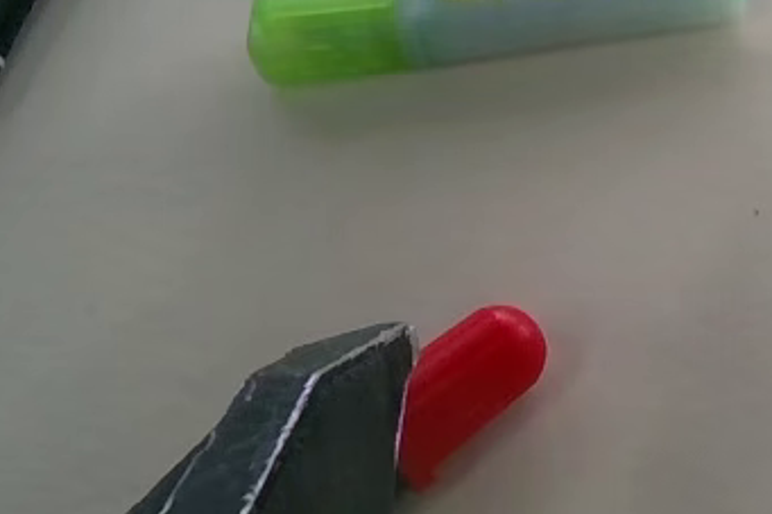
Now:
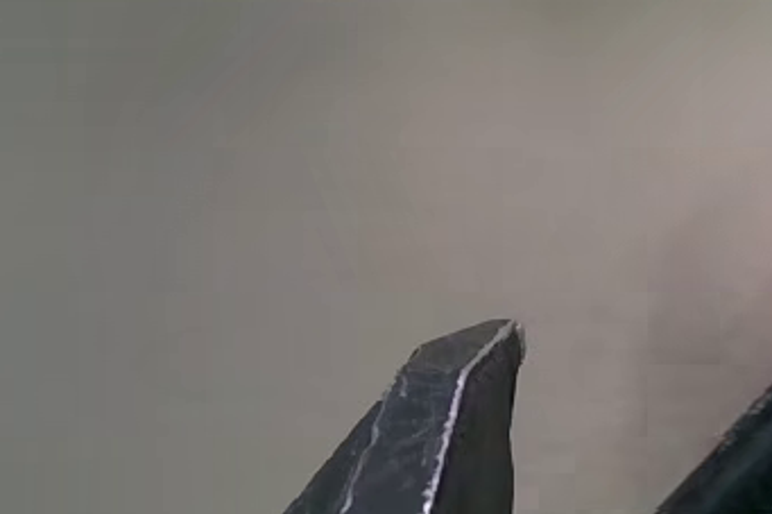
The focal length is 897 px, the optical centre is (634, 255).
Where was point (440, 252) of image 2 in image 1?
[95, 321]
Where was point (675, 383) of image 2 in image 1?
hidden
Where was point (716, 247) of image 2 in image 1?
hidden
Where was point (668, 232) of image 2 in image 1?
[282, 319]
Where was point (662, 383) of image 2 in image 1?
hidden
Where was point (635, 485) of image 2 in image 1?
out of view
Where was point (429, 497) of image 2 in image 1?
on the gripper
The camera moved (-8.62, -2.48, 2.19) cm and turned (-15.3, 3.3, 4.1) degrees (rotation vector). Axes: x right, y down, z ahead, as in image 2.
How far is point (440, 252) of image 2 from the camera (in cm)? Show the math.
Match in image 1: (95, 321)
Lens distortion: small
Corrected for the turn = (95, 321) rotated by (15.3, -3.3, -4.1) degrees = (13, 120)
Shift in x = 13 − 440 = -427 px
Pixels from centre = 13 − 634 = -621 px
Depth = (focal length × move right − pixels from centre × move ahead) ÷ shift = (897 × (-8.62) − (-621) × 2.19) ÷ (-427) = (-7732.14 − (-1359.99)) ÷ (-427) = -6372.15 ÷ (-427) = 14.9 cm
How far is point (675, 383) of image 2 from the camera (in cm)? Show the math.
Match in image 1: hidden, so can't triangulate
Depth ≈ 14.1 cm
